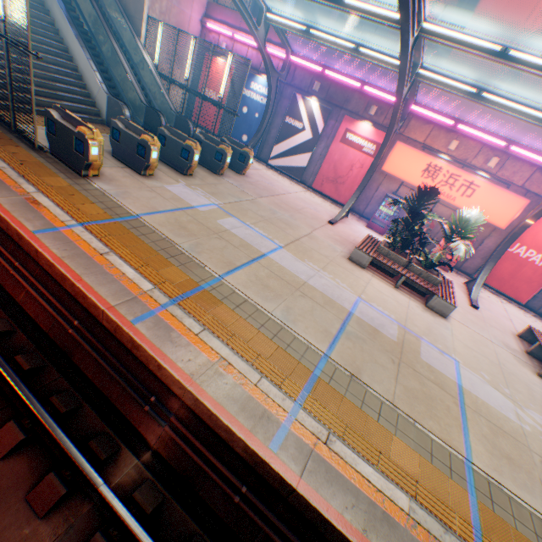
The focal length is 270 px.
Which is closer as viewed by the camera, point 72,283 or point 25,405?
point 25,405

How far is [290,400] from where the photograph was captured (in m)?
4.56

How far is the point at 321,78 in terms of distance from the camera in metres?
15.4

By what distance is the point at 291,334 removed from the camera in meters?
5.90

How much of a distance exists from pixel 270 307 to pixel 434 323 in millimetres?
6022

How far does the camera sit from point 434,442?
499cm

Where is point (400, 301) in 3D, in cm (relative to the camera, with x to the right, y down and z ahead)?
(440, 105, 923)

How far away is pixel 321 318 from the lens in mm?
6723

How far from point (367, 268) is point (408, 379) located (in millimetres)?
5128

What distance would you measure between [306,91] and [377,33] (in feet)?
79.2

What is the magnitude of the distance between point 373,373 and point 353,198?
10.9m

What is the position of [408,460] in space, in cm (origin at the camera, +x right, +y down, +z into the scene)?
(228, 313, 448)

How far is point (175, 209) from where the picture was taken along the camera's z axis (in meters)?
8.48

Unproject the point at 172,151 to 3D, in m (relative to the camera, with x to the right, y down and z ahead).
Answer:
(-4.04, -4.91, 11.09)

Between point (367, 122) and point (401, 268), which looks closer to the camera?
point (401, 268)

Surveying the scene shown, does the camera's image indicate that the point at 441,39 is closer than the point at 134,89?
Yes

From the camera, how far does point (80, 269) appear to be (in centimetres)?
513

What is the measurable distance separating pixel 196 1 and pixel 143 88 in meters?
6.72

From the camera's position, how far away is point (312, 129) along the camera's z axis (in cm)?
1631

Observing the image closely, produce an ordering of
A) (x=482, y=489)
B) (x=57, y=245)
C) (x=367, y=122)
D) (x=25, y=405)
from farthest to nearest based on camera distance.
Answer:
(x=367, y=122) → (x=57, y=245) → (x=482, y=489) → (x=25, y=405)

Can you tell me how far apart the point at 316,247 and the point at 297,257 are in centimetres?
162

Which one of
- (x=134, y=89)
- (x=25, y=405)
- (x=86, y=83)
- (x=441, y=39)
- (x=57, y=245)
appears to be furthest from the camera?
(x=134, y=89)

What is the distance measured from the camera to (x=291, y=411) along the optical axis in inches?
173
